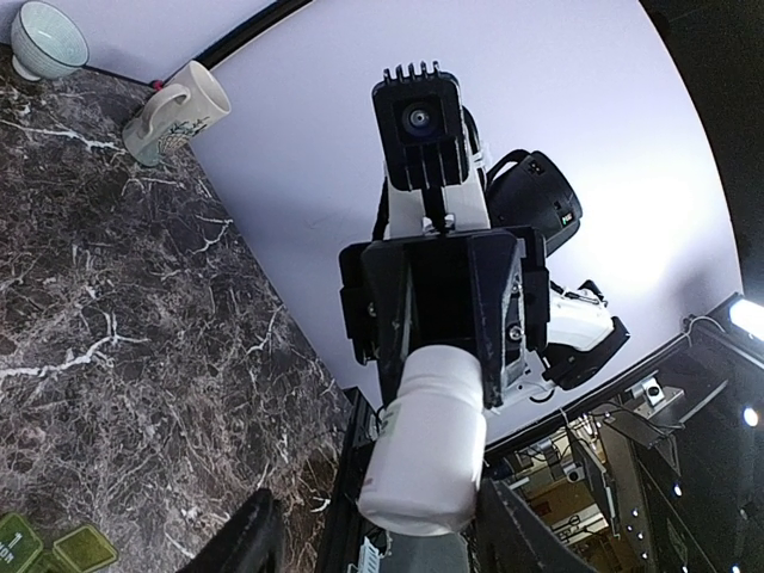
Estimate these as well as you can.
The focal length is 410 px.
> Alignment to the white bottle, two components please: lateral and vertical.
1.0 cm to the right, 1.4 cm up
> Camera-to-white bottle range?
(A) 4.1 cm (B) 8.8 cm (C) 0.9 cm (D) 1.9 cm
(B) 8.8 cm
